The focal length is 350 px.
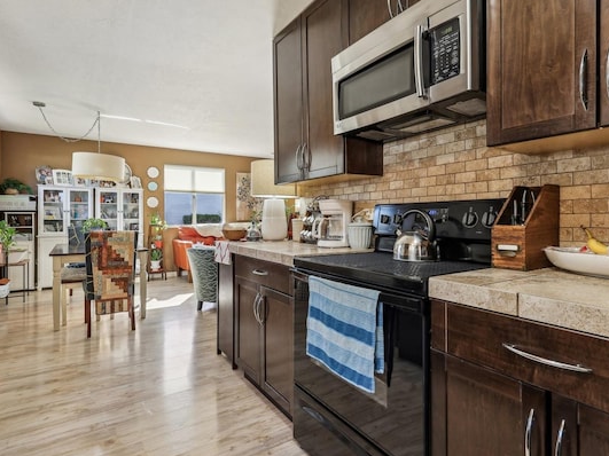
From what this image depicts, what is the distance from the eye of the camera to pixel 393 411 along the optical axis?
1171mm

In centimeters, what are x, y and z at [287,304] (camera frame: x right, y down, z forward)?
(-9, 39, 182)

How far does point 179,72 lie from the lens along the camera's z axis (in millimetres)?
3470

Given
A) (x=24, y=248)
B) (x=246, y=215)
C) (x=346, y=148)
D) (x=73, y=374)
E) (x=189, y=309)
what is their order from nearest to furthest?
(x=346, y=148) → (x=73, y=374) → (x=189, y=309) → (x=24, y=248) → (x=246, y=215)

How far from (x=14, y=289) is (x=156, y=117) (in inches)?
131

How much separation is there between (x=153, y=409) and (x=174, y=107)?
367 cm

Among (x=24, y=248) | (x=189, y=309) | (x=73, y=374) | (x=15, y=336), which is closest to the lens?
(x=73, y=374)

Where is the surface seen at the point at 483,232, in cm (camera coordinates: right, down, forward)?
(71, 2, 143)

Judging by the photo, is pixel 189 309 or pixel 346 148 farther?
pixel 189 309

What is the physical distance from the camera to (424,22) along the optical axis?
4.61 ft

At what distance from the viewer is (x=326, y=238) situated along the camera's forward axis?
2227 mm

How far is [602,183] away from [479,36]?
0.66 metres

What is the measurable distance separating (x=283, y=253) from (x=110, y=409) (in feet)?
4.55

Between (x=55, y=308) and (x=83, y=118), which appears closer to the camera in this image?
(x=55, y=308)

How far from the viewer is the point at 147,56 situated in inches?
122

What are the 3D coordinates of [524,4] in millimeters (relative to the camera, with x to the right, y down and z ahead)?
(707, -722, 1163)

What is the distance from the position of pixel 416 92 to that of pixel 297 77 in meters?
1.13

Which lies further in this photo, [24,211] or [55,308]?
[24,211]

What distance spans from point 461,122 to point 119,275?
3.24 metres

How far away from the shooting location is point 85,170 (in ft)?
12.3

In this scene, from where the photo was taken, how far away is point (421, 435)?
1082 millimetres

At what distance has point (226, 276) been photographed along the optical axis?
2.56 m

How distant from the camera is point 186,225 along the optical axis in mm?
7293
